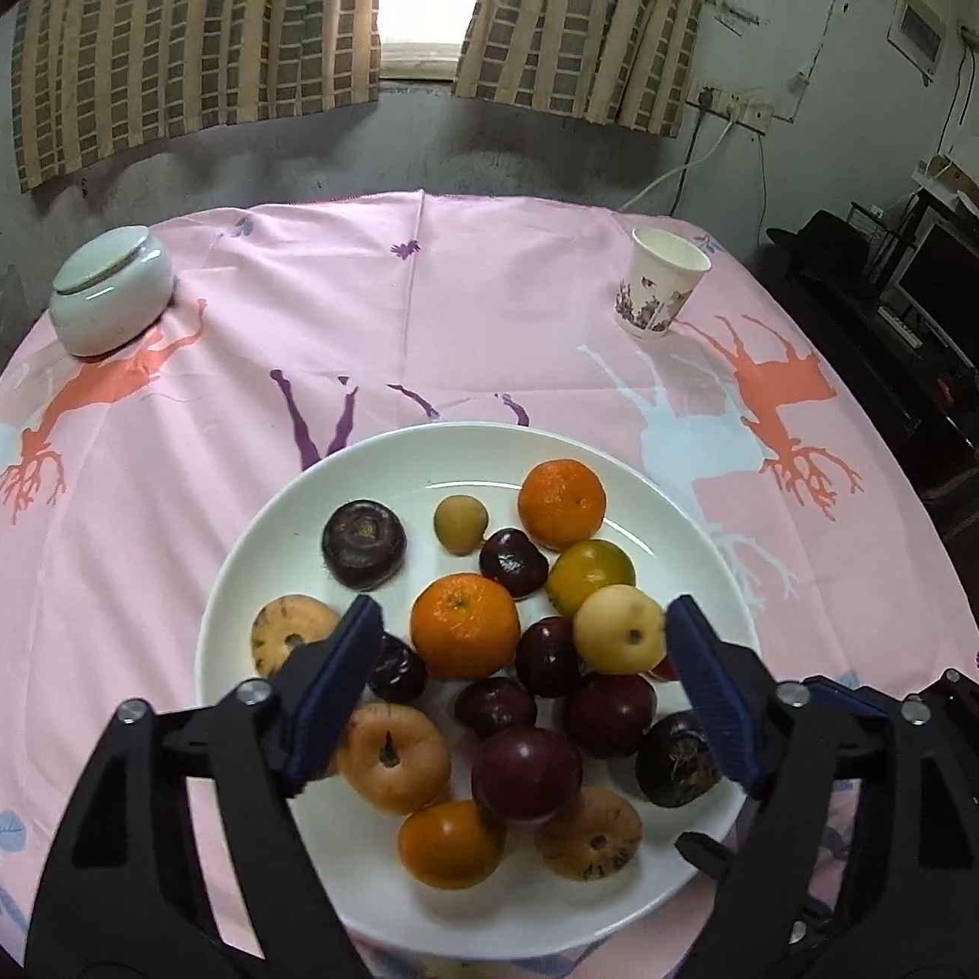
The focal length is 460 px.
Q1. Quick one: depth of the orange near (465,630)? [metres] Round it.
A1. approx. 0.17 metres

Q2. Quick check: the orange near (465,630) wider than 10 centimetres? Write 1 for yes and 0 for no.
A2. 0

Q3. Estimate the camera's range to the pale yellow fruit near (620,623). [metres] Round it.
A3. approx. 0.16 metres

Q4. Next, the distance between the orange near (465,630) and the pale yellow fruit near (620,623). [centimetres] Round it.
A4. approx. 6 centimetres

